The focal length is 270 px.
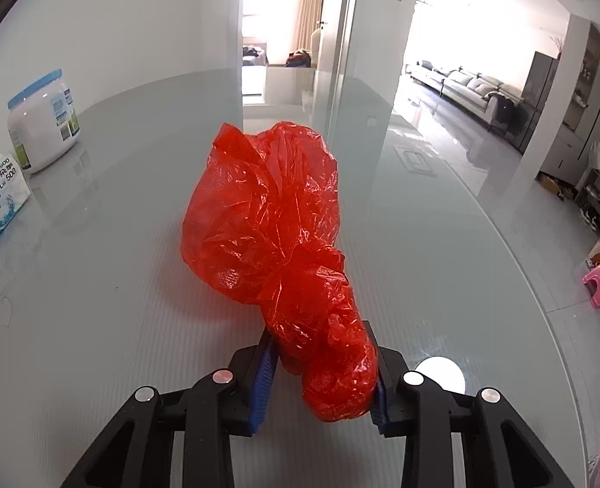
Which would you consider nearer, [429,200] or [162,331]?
[162,331]

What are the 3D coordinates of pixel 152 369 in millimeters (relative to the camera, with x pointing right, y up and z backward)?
(-81, -65, -115)

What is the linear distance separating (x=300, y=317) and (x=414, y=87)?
19.498 ft

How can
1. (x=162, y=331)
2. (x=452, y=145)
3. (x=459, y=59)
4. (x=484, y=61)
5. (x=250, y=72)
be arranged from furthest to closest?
(x=459, y=59) > (x=484, y=61) > (x=452, y=145) > (x=250, y=72) > (x=162, y=331)

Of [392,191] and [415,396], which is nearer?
[415,396]

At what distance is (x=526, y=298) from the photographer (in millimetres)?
155

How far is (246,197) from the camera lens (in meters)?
0.122

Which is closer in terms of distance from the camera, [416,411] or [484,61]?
[416,411]

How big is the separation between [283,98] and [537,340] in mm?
493

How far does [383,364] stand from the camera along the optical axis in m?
0.079

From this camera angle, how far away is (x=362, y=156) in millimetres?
279

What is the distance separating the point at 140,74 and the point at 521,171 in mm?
3778

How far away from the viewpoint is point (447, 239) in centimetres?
19.5

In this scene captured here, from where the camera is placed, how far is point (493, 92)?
9.955 feet

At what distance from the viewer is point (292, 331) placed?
0.288 ft

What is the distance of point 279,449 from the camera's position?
0.094 m

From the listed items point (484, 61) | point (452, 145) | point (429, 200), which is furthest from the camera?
point (484, 61)

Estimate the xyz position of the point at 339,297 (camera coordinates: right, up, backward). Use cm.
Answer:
(1.4, -1.9, -9.1)

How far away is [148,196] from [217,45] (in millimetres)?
1867

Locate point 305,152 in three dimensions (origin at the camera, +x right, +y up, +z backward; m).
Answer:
(0.002, 0.051, -0.142)

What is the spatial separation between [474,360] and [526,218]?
2.312m

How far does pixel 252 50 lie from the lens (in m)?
3.159
